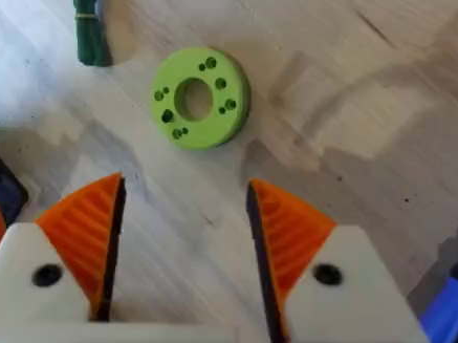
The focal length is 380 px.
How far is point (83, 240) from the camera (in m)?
0.165
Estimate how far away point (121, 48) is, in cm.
37.6
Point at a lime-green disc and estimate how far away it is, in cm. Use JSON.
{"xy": [193, 63], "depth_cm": 32.5}
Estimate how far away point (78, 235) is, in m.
0.167
